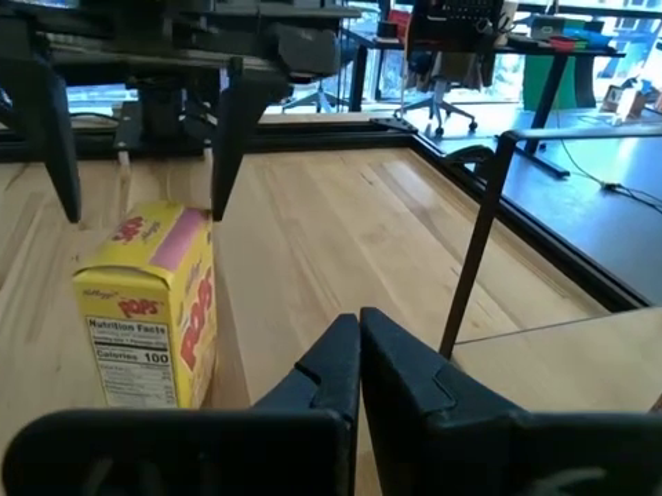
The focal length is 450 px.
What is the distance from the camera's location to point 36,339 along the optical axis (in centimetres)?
31.0

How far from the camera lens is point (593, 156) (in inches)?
133.50

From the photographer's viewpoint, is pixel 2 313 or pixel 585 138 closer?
pixel 585 138

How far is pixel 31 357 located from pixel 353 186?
392 millimetres

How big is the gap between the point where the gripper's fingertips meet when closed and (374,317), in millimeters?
12

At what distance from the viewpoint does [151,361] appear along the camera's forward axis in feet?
0.678

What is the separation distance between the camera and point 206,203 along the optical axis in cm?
49.8

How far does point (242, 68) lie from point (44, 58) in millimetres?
84

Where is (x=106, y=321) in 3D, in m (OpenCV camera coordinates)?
(-0.099, 0.033, 0.195)

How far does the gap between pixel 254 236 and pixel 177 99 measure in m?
0.256

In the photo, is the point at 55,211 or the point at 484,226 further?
the point at 55,211

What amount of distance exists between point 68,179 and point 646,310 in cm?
38.4

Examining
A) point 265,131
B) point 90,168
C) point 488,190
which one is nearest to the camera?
point 488,190

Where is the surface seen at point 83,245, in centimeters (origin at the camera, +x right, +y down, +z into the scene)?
(-23.1, -0.2, 41.0)

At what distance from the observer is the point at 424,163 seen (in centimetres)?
66.4

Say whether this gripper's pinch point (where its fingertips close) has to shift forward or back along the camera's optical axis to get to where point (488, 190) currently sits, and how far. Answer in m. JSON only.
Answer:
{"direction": "forward", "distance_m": 0.111}

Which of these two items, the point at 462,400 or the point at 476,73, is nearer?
the point at 462,400

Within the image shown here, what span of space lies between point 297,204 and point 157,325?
33.2 cm

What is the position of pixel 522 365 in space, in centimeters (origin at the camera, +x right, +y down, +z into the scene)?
(11.6, 7.2, 27.4)

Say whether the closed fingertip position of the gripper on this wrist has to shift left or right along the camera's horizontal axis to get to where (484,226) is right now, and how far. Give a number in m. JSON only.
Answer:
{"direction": "right", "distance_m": 0.070}

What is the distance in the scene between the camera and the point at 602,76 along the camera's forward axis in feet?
14.570

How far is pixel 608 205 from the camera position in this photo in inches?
106.77

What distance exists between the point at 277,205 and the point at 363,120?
0.309 metres

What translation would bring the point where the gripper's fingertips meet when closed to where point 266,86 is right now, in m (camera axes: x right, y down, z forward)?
(-0.038, -0.096, 0.104)

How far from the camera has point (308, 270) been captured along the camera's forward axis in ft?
1.347

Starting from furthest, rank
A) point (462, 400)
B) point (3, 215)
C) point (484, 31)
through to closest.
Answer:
point (484, 31)
point (3, 215)
point (462, 400)

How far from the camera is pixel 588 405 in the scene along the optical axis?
25.4 centimetres
